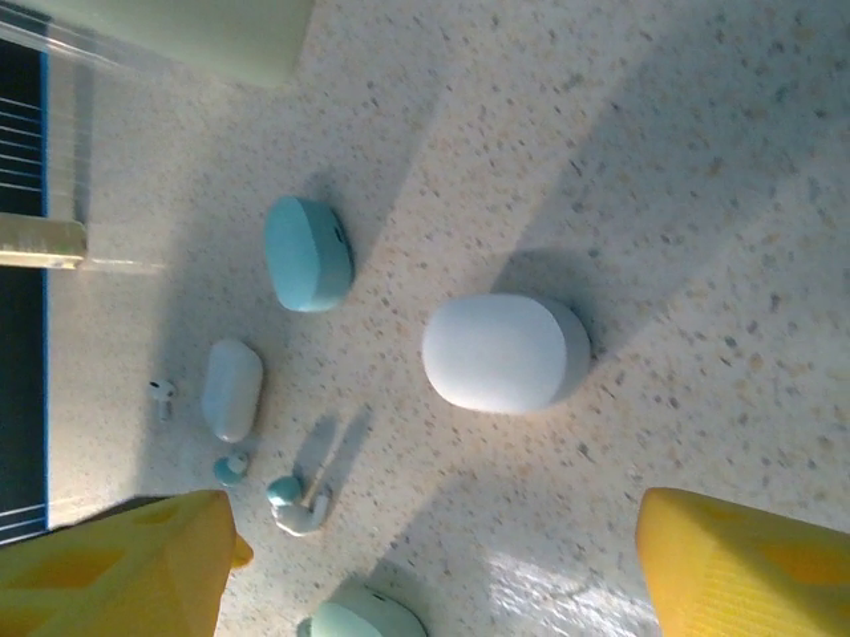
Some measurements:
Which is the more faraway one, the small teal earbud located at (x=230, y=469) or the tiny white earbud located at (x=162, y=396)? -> the tiny white earbud
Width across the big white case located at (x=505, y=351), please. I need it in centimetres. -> 4.0 centimetres
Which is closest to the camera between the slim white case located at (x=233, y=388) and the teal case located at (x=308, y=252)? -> the teal case
